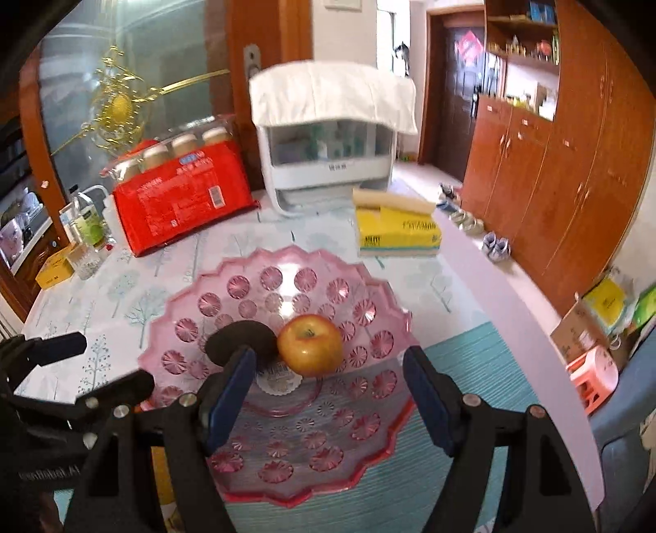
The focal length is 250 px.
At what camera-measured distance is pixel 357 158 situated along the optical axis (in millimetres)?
420

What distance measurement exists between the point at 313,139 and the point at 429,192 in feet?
7.233

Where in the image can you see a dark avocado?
(239, 340)

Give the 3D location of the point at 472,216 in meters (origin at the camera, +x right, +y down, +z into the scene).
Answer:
(1.176, -0.543, 1.764)

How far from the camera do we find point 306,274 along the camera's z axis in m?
0.307

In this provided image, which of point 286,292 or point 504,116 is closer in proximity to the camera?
point 286,292

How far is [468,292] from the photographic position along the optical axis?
0.340 meters

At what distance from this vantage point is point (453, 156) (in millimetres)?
2409

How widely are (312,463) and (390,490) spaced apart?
90 mm

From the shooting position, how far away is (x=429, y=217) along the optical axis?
38.5 cm

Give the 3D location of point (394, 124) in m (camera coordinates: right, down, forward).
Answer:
(0.115, -0.277, 0.366)

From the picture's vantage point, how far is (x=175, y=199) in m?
0.403

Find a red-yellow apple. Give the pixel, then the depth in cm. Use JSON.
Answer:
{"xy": [309, 345], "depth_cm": 22.5}

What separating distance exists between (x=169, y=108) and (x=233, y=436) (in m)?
0.676

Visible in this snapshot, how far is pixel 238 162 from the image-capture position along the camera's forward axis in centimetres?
45.7

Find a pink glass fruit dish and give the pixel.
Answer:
[286, 472]

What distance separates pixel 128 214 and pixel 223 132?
256 millimetres

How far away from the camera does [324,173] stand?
41.6 cm

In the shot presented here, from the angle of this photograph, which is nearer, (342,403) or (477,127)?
(342,403)

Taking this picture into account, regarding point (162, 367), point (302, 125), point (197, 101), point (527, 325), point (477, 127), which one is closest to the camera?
point (162, 367)
